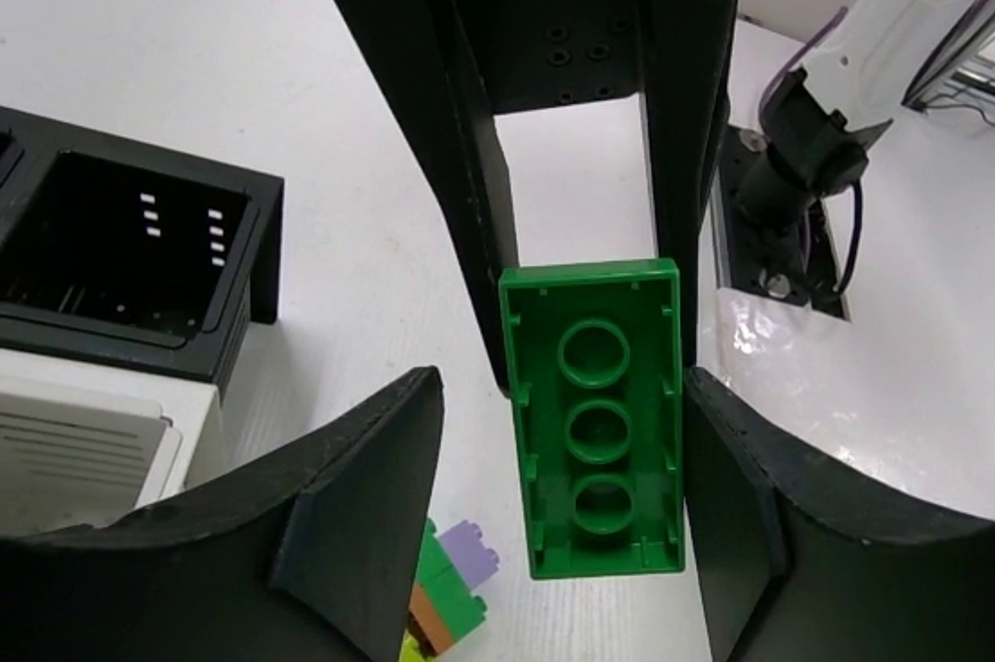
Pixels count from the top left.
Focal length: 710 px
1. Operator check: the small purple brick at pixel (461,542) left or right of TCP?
left
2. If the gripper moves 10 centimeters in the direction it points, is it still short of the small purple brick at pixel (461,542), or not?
no
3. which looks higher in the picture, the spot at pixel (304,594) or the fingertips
the fingertips
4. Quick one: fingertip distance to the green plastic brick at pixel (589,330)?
about 0.022 meters
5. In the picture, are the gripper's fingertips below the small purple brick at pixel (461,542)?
no
